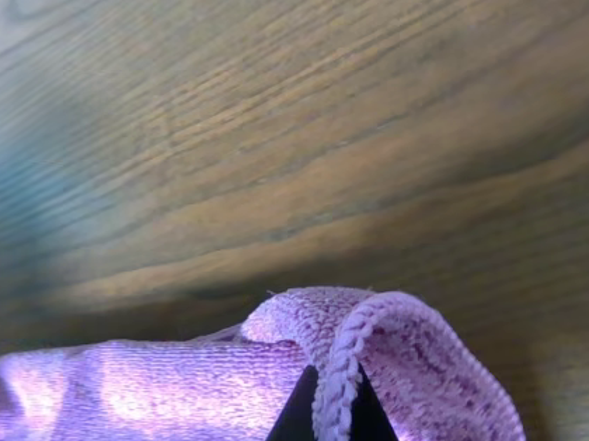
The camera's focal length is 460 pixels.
Prompt: which one closer to camera, point 21,139 or point 45,399? Return JSON.
Response: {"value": "point 45,399"}

Prompt: From where this photo was taken, how far away is point 574,371 in mm? Return JSON.
Response: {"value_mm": 126}

Prompt: Looking at this photo, is point 114,45 farther from the camera than point 340,206? Return JSON.
Response: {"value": true}

